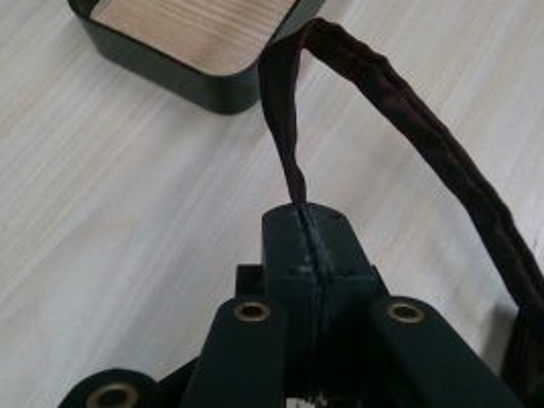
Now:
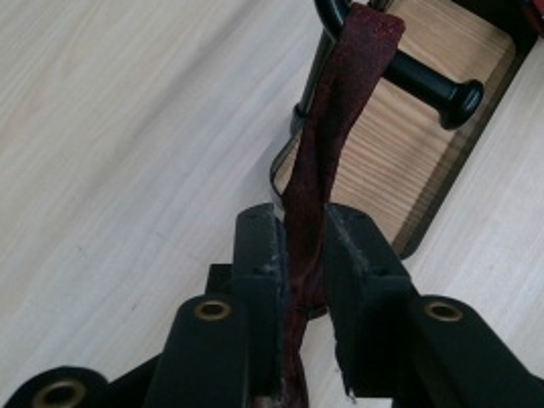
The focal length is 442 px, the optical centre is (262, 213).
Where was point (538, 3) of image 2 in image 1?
out of view
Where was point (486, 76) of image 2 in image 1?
out of view
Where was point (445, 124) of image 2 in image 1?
moved
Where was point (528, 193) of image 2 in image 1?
[431, 22]
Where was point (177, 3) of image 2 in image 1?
out of view
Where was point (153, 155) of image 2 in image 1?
out of view
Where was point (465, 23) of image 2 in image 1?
out of view
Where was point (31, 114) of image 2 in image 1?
out of view
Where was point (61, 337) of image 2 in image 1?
out of view
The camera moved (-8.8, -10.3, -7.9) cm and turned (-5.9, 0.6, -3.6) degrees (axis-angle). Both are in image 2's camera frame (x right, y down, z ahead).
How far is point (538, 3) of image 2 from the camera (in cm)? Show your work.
In image 1: out of view, so can't triangulate
Depth by eye ≈ 27.7 cm
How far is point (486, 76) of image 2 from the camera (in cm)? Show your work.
In image 1: out of view, so can't triangulate
Depth by eye ≈ 30.5 cm
